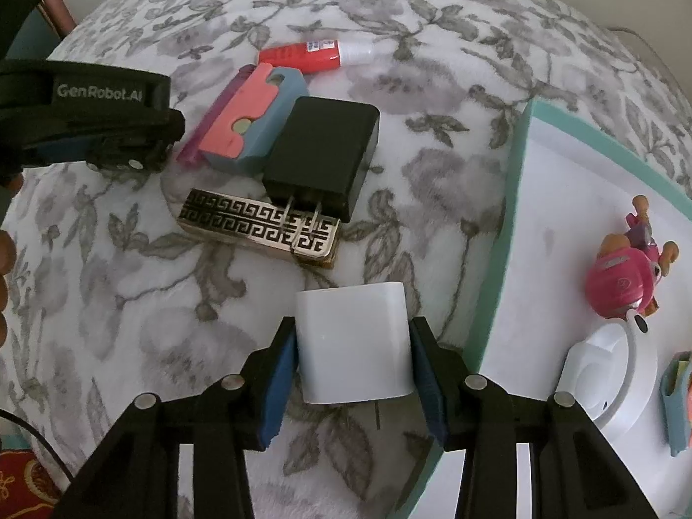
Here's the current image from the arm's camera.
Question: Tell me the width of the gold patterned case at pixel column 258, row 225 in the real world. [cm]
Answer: 2.0 cm

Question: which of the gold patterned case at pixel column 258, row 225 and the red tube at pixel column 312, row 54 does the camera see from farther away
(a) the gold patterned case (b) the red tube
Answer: b

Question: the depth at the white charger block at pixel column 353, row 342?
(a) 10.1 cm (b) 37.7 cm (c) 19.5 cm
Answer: a

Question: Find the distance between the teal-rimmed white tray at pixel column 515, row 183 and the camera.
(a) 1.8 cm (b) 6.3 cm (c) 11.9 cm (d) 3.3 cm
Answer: c

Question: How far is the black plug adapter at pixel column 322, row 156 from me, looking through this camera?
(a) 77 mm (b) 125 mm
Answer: b

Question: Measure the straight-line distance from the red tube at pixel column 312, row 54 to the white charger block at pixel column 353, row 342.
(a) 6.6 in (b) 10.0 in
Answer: a

